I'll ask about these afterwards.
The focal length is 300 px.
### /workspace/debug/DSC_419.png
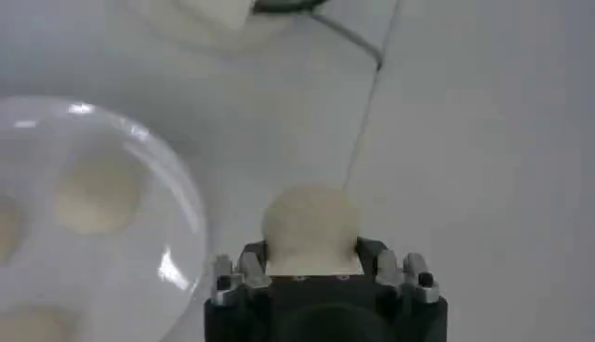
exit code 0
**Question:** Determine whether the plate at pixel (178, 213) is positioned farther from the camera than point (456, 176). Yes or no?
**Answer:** No

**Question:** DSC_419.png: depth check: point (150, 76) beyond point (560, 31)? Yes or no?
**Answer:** No

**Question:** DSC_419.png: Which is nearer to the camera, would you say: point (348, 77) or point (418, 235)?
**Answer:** Point (348, 77)

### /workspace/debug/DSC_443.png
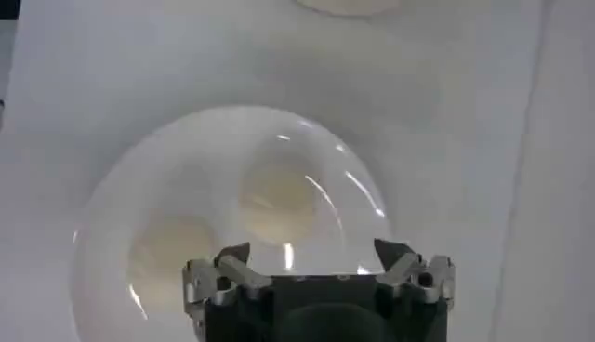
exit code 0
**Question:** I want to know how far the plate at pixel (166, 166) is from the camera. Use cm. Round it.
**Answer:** Approximately 28 centimeters

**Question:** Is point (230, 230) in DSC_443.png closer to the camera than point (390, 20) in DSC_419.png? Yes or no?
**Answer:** Yes

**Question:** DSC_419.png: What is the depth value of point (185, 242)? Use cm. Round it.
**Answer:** Approximately 38 centimeters

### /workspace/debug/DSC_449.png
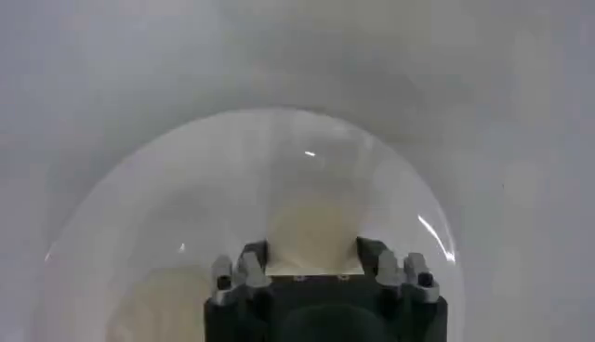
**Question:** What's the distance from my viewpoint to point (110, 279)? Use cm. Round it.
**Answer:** Approximately 20 centimeters

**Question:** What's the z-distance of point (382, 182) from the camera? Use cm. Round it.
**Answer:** Approximately 23 centimeters

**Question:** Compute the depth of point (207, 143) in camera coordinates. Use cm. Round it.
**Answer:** Approximately 20 centimeters

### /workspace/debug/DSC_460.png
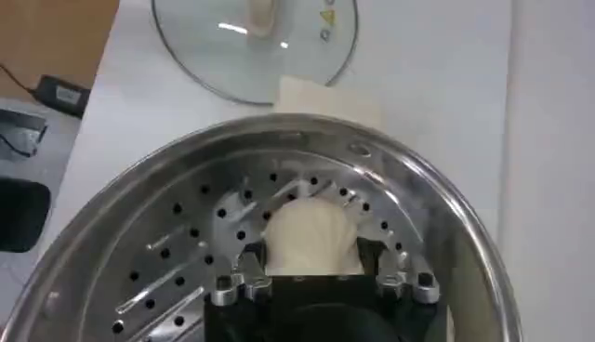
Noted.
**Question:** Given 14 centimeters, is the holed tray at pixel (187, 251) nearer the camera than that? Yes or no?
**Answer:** No

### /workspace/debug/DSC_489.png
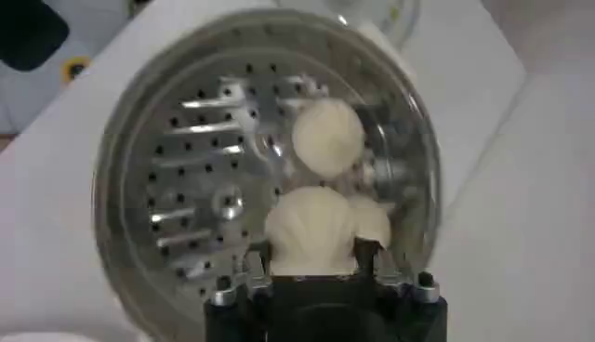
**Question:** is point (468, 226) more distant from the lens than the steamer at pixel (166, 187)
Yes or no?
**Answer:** Yes

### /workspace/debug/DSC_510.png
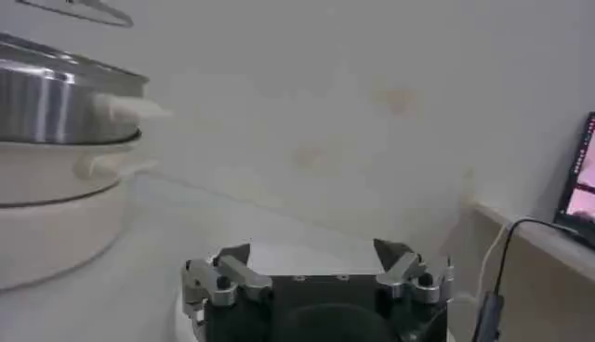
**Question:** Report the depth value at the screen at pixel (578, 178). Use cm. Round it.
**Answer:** Approximately 60 centimeters

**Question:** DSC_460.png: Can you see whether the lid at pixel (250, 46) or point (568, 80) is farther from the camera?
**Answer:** Point (568, 80)

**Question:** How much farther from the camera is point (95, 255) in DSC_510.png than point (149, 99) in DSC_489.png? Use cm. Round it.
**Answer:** 10 centimeters

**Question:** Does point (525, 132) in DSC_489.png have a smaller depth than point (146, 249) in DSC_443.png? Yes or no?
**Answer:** No

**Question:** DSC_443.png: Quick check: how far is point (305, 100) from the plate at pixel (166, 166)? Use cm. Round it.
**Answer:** Approximately 16 centimeters

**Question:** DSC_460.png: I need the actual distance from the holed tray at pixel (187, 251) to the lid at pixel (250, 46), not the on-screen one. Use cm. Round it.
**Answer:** Approximately 29 centimeters

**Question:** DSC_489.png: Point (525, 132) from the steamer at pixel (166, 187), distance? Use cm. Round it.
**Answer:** Approximately 63 centimeters

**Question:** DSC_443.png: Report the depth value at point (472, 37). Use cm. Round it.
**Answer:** Approximately 39 centimeters

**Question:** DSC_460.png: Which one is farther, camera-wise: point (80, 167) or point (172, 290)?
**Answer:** Point (80, 167)

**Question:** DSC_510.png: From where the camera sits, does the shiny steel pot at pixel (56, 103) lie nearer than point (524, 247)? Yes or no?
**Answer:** Yes

